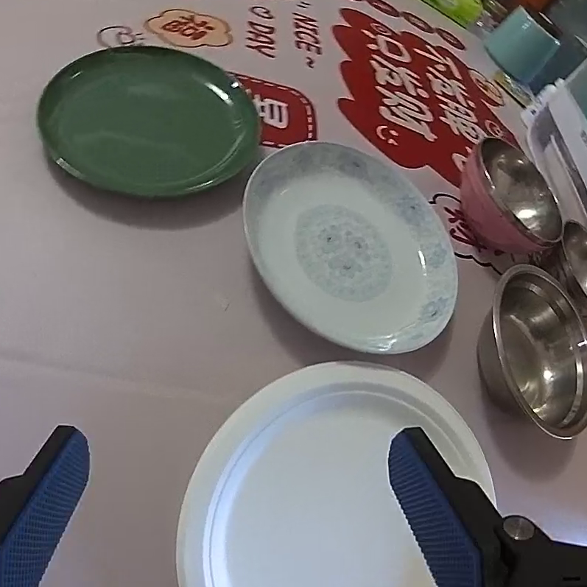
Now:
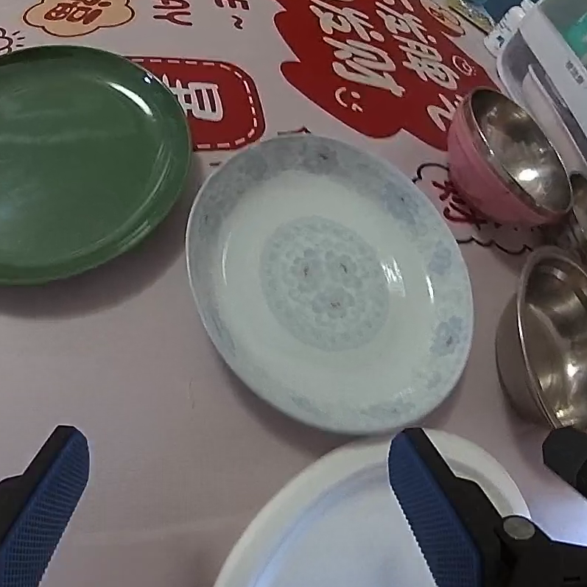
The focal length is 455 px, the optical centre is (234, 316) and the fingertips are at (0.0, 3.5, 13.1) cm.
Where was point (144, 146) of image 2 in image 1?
[223, 127]
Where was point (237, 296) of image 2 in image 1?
[275, 243]
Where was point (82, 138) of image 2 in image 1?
[178, 115]
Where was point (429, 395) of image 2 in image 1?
[410, 343]
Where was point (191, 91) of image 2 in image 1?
[266, 104]
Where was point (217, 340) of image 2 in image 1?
[256, 262]
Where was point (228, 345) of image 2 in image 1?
[263, 270]
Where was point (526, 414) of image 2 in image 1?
[502, 404]
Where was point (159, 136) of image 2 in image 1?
[235, 121]
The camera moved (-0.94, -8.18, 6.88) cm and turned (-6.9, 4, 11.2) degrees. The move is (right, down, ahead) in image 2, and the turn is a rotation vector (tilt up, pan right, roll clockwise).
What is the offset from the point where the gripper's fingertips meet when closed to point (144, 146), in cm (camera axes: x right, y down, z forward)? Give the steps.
Match in image 1: (223, 127)
Lens distortion: large, but it mostly cancels out here
With the camera's turn undone = (223, 127) rotated by (6.9, -4, -11.2) degrees = (145, 67)
Parallax in y = 67 - 146 = -79 px
Pixels from centre = 67 - 316 = -249 px
Depth = (focal length * move down - pixels from centre * move ahead) / parallax = (455 * (-8.18) - (-249) * 6.88) / (-79) = (-3721.9 - (-1713.12)) / (-79) = -2008.78 / (-79) = 25.4 cm
Right of the camera ~ -5.3 cm
Down from the camera ~ -10.1 cm
From the fingertips = (right, down, depth) - fingertips = (-5.3, -10.1, 25.4) - (0.0, 3.5, 13.1) = (-5.3, -13.6, 12.3) cm
Between the fingers? no
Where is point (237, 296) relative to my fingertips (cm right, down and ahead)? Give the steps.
Match in image 1: (275, 243)
Lens distortion: small
With the camera's turn undone = (275, 243) rotated by (6.9, -4, -11.2) degrees = (223, 182)
Parallax in y = 182 - 296 = -114 px
Pixels from centre = 182 - 316 = -134 px
Depth = (focal length * move down - pixels from centre * move ahead) / parallax = (455 * (-8.18) - (-134) * 6.88) / (-114) = (-3721.9 - (-921.92)) / (-114) = -2799.98 / (-114) = 24.6 cm
Right of the camera = (x - centre x) * depth / focal length = (237 - 234) * 24.6 / 455 = 0.2 cm
Down from the camera = (y - centre y) * depth / focal length = (296 - 316) * 24.6 / 455 = -1.1 cm
From the fingertips = (right, down, depth) - fingertips = (0.2, -1.1, 24.6) - (0.0, 3.5, 13.1) = (0.2, -4.6, 11.5) cm
Between the fingers? no
